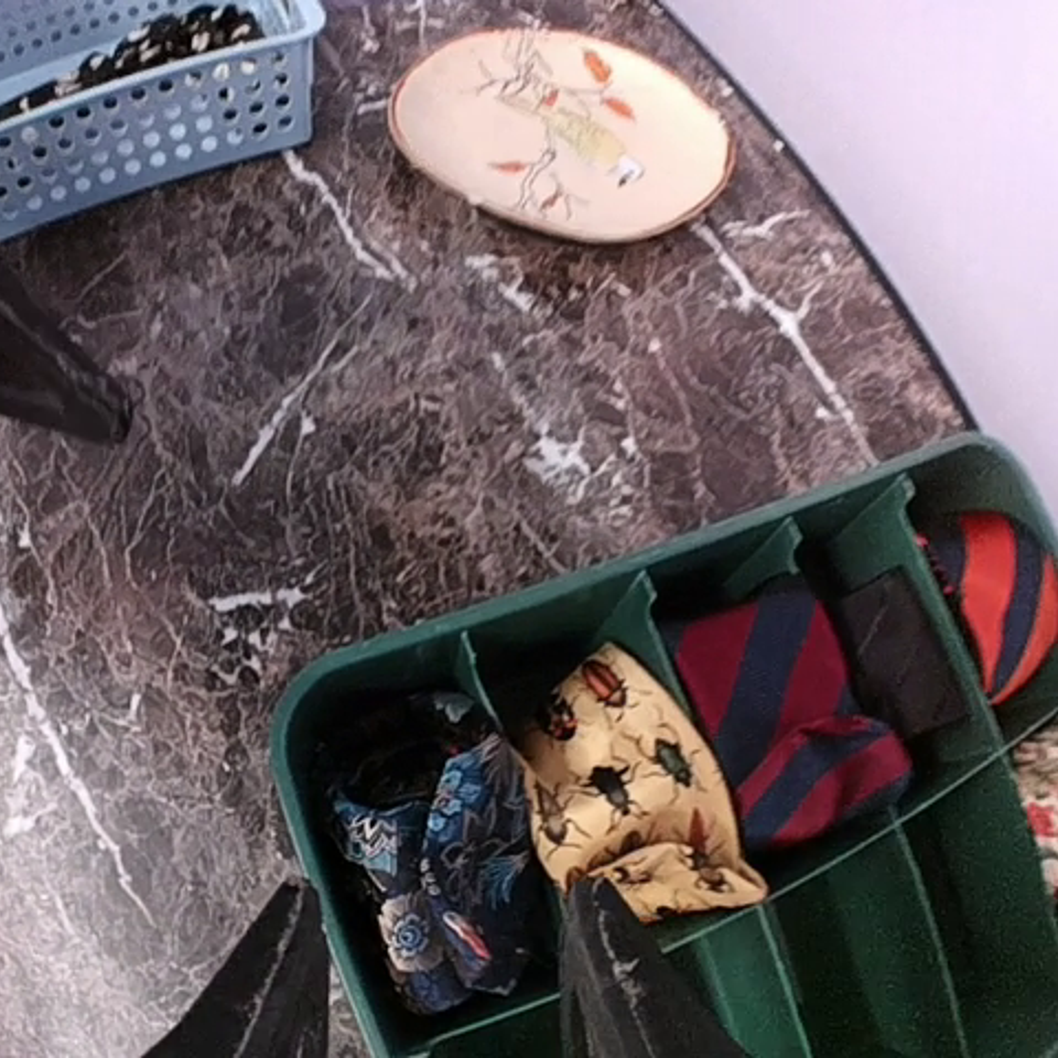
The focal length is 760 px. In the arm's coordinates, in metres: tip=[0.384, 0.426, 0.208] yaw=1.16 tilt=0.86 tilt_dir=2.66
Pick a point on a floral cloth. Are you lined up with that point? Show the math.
Floral cloth: pixel (430, 803)
Going straight down, the gripper lands at: (417, 878)
Error right in the picture ~ 0.004 m
Error up in the picture ~ 0.020 m
Picture right, in the arm's axes = (cos(yaw), sin(yaw)) = (cos(1.16), sin(1.16)) = (0.399, 0.917)
Picture up, in the arm's axes = (-sin(yaw), cos(yaw)) = (-0.917, 0.399)
Move = error right * picture right + error up * picture up = 0.004 * (0.399, 0.917) + 0.020 * (-0.917, 0.399) = (-0.017, 0.012) m
Target = tip + move = (0.384, 0.426) + (-0.017, 0.012) = (0.367, 0.438) m
Distance to move = sqrt((-0.017)**2 + 0.012**2) = 0.021 m
Lined up (within 0.02 m)? 0.021 >= 0.02, so no
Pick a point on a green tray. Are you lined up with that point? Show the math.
Green tray: pixel (911, 937)
Going straight down, the gripper lands at: (417, 878)
Error right in the picture ~ 0.176 m
Error up in the picture ~ -0.041 m
Picture right, in the arm's axes = (cos(yaw), sin(yaw)) = (cos(1.16), sin(1.16)) = (0.399, 0.917)
Picture up, in the arm's axes = (-sin(yaw), cos(yaw)) = (-0.917, 0.399)
Move = error right * picture right + error up * picture up = 0.176 * (0.399, 0.917) + (-0.041) * (-0.917, 0.399) = (0.108, 0.145) m
Target = tip + move = (0.384, 0.426) + (0.108, 0.145) = (0.492, 0.571) m
Distance to move = sqrt(0.108**2 + 0.145**2) = 0.181 m
Lined up (within 0.02 m)? 0.181 >= 0.02, so no
